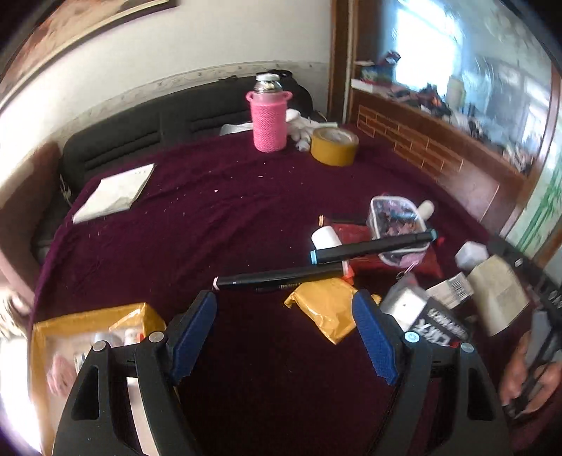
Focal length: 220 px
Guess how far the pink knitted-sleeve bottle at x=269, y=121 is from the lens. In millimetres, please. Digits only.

412

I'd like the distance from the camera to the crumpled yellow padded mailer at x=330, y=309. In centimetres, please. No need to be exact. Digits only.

19

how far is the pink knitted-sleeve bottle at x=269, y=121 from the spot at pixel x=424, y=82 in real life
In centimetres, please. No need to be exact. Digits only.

105

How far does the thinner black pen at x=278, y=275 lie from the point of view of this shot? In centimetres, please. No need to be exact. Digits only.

22

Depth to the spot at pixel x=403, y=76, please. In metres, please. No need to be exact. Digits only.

0.85

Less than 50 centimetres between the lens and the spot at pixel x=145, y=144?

Nope

